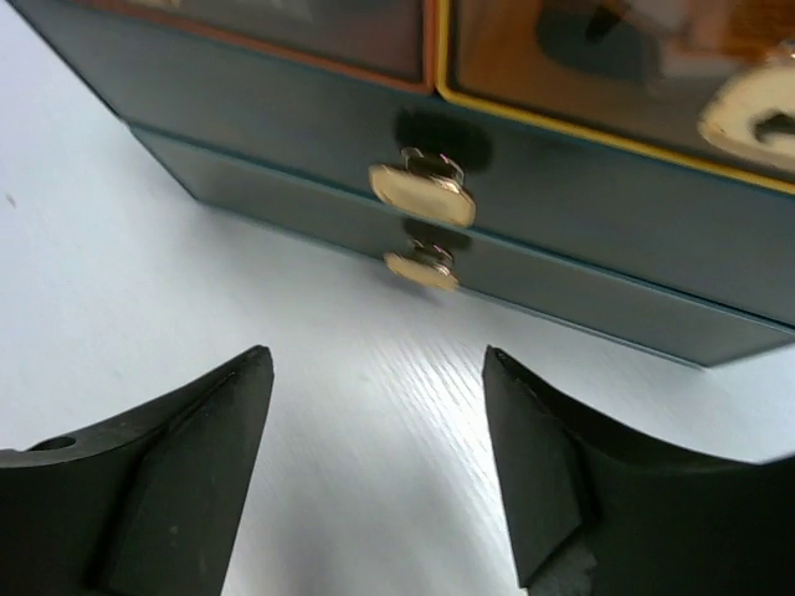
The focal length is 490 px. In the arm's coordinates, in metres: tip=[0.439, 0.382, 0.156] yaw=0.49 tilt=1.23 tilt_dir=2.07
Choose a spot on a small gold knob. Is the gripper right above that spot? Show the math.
Small gold knob: pixel (422, 195)
Going straight down, the gripper lands at: (390, 414)
Gap right in the image ≈ 0.015 m
Gap up in the image ≈ 0.061 m
Image right, in the arm's axes = (cos(yaw), sin(yaw)) = (cos(0.49), sin(0.49)) = (0.882, 0.471)
Image up, in the arm's axes = (-sin(yaw), cos(yaw)) = (-0.471, 0.882)
Move = gap right · image right + gap up · image up = 0.015 · (0.882, 0.471) + 0.061 · (-0.471, 0.882) = (-0.016, 0.061) m
New position = tip + move = (0.439, 0.382) + (-0.016, 0.061) = (0.423, 0.443) m
Length of the move = √((-0.016)² + 0.061²) = 0.063 m
Lined up (within 0.02 m)? 0.063 ≥ 0.02, so no
